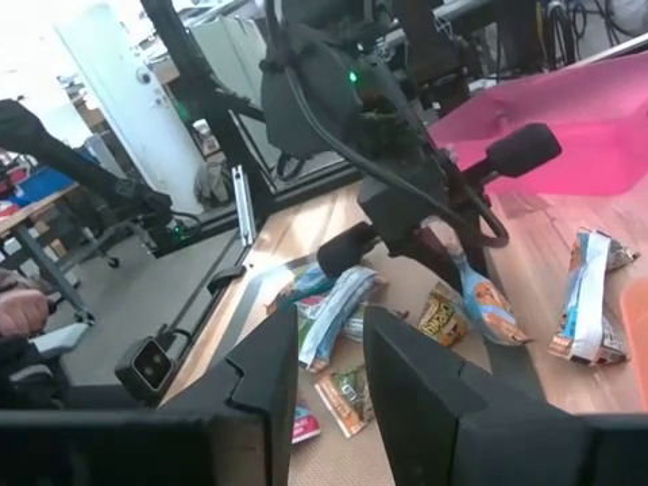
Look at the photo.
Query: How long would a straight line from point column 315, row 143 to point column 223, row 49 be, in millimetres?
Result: ~3426 mm
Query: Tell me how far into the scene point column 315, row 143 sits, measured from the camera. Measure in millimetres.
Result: ~270 mm
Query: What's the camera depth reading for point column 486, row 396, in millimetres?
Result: ~64 mm
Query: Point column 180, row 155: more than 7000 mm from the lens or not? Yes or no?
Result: no
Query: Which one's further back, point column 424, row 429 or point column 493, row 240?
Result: point column 493, row 240
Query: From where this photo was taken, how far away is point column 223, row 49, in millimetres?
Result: ~3295 mm
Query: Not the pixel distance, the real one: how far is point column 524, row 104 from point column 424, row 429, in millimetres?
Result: ~672 mm
